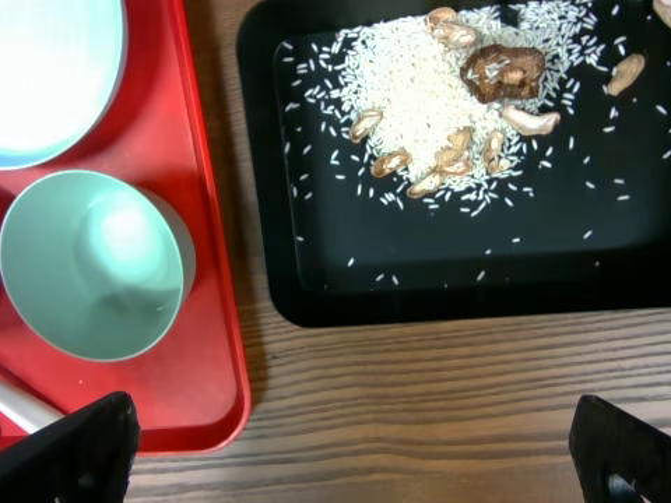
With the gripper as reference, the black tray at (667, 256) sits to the right.
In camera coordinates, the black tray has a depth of 0.279 m.
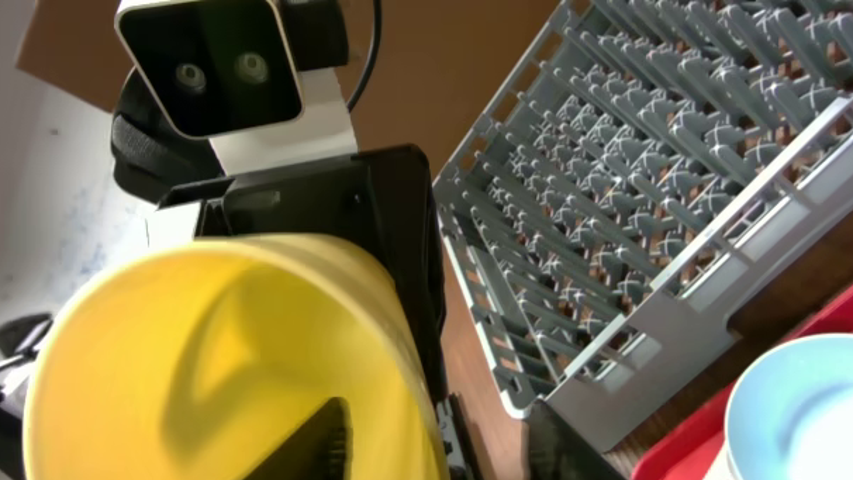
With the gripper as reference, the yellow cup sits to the left.
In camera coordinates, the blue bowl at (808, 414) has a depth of 0.297 m.
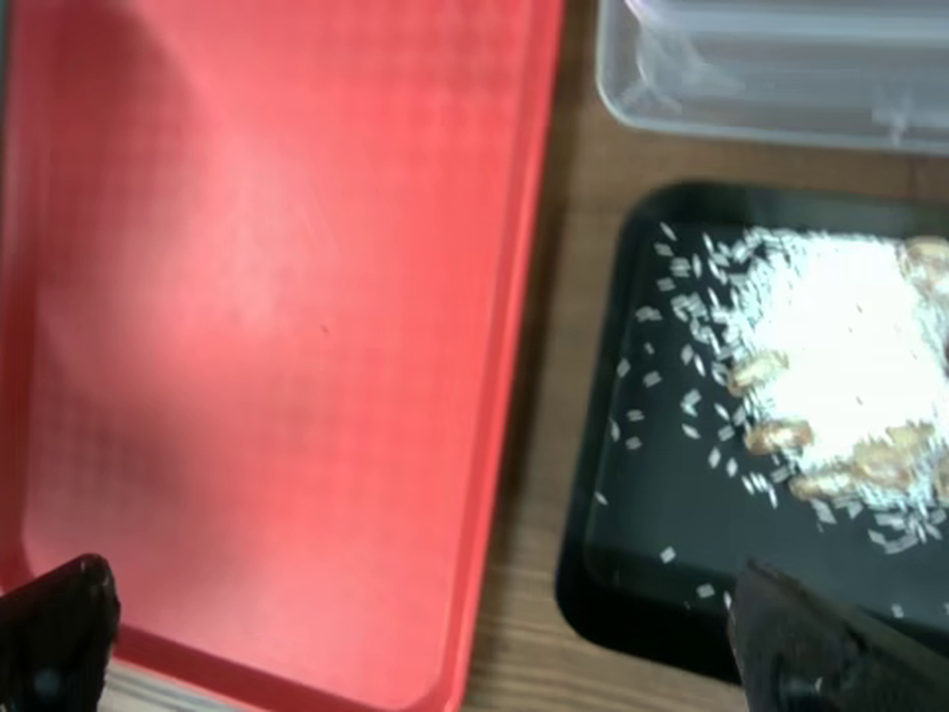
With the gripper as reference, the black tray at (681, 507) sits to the right.
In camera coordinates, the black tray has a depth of 0.278 m.
